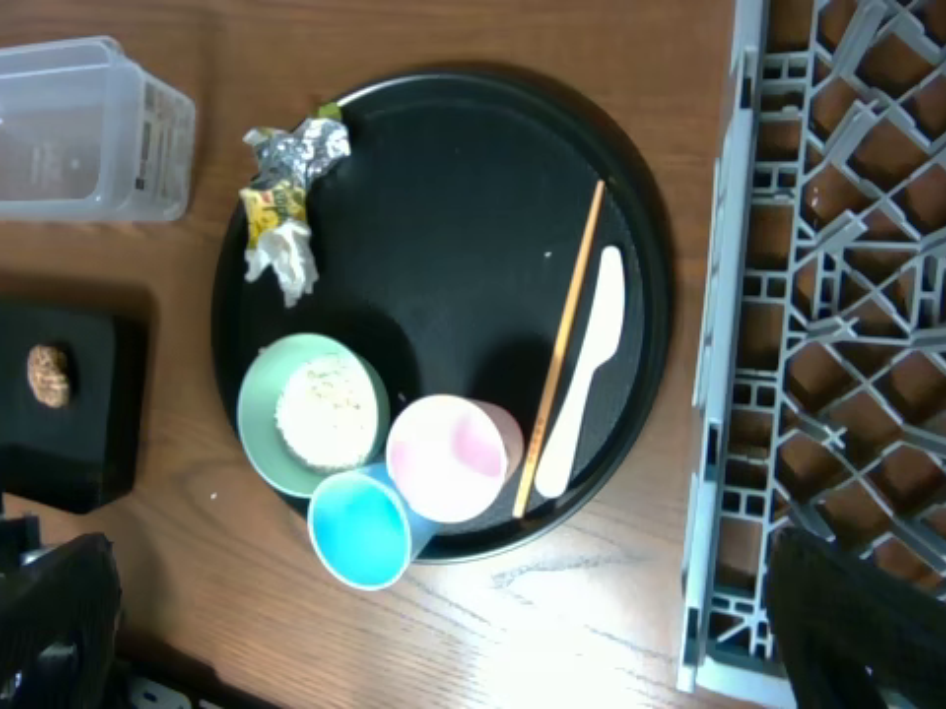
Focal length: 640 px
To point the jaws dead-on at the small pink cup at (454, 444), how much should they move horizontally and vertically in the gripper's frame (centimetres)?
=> Right by 0.6 centimetres; down by 14.0 centimetres
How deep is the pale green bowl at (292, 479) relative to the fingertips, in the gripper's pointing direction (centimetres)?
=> 33.2 centimetres
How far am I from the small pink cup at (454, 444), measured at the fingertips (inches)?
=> 11.5 inches
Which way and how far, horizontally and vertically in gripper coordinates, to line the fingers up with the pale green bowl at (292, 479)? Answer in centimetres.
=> Left by 11.6 centimetres; down by 22.1 centimetres
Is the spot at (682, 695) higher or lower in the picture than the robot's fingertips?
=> Lower
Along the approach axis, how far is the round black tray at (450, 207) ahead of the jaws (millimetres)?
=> 409 millimetres
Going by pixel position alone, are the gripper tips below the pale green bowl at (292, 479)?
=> Yes
